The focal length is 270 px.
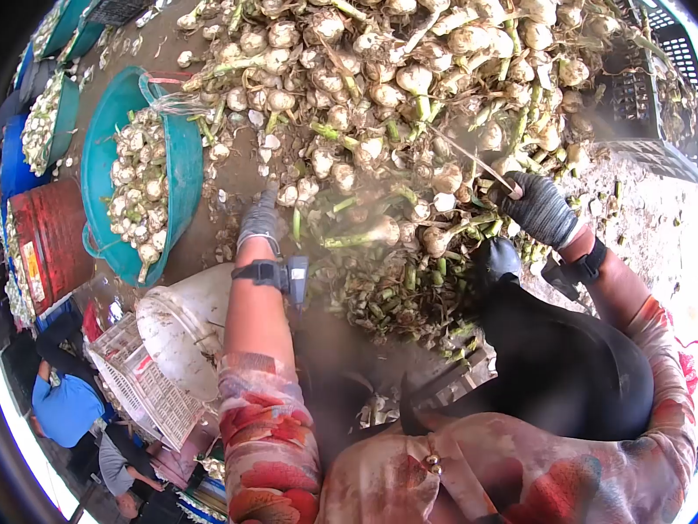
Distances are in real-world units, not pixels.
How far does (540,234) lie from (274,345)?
14.41 inches

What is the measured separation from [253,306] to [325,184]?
0.29 meters

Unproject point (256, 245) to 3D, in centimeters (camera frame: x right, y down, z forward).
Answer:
(-12.7, -2.3, 35.2)

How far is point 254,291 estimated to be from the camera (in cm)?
32.7

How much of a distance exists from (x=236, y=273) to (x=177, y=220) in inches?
10.77

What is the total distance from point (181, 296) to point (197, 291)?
4.3 cm

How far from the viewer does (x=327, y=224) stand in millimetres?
534

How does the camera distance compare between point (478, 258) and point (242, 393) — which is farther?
point (478, 258)

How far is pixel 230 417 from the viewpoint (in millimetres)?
233

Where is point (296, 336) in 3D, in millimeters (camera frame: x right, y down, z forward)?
(-136, 190, 668)

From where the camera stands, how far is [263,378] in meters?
0.27

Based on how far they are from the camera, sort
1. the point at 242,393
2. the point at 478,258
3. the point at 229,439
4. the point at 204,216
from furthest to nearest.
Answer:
the point at 204,216 > the point at 478,258 > the point at 242,393 > the point at 229,439

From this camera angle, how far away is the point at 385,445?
0.21 meters

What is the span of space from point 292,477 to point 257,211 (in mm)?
344

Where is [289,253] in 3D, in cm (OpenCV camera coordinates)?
(-13.1, -1.8, 58.6)

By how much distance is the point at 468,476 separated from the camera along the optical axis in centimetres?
14.0

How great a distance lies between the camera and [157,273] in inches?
18.92

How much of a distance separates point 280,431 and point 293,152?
47.8cm

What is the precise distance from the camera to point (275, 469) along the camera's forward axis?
17.7 cm

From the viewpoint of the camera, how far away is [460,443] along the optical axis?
0.17m

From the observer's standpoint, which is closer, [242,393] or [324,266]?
[242,393]

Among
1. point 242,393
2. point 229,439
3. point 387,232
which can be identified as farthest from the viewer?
point 387,232
